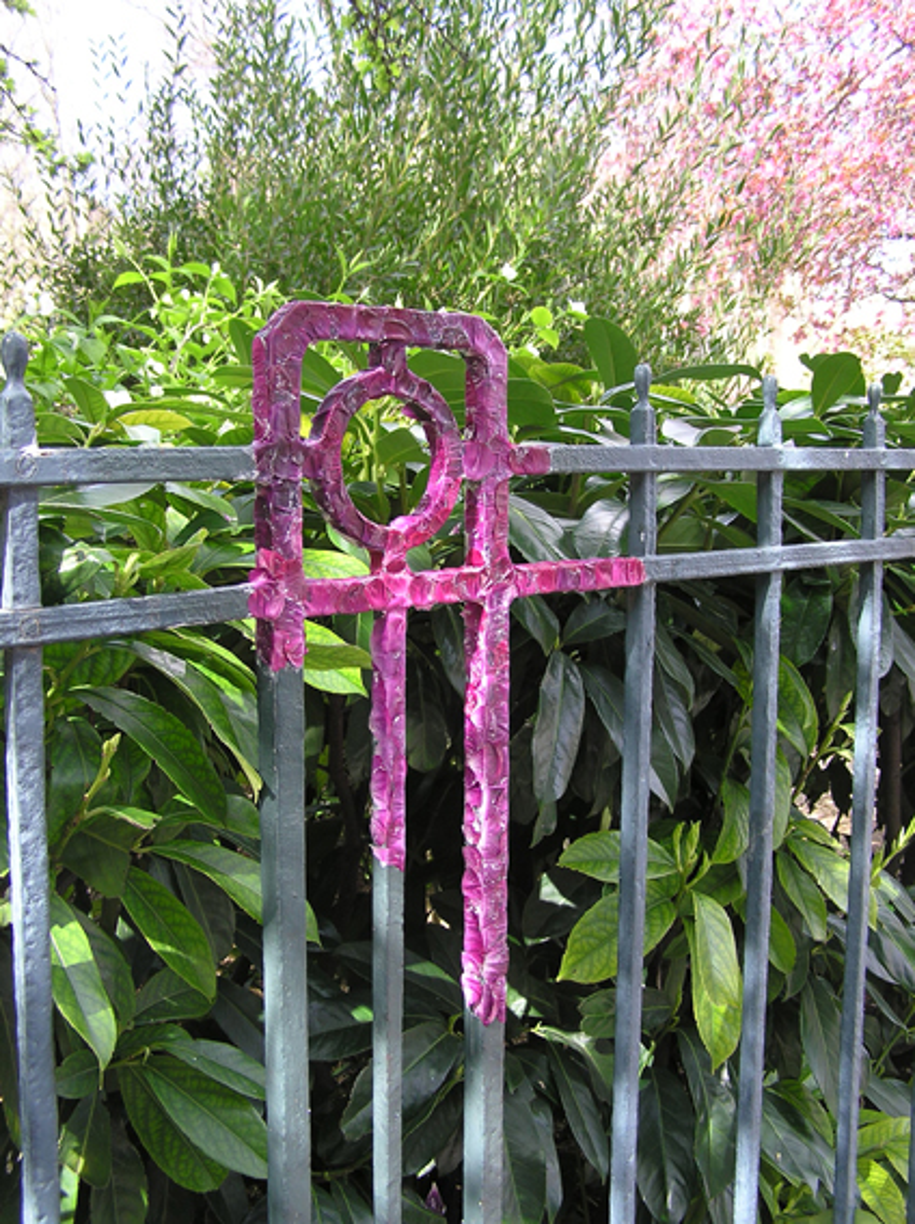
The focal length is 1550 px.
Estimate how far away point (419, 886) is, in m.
1.43
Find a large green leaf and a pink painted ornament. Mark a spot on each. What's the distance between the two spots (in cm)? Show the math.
Large green leaf: pixel (715, 978), depth ≈ 125.9 cm
Pink painted ornament: pixel (400, 581), depth ≈ 101.0 cm
Offset in the image plane ≈ 40.2 cm
Depth offset = 125.9 − 101.0 = 24.9 cm
Distance = √(offset in the image plane² + depth offset²) = √(40.2² + 24.9²) = 47.3 cm
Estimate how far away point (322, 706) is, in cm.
129.3
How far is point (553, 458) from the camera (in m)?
1.09
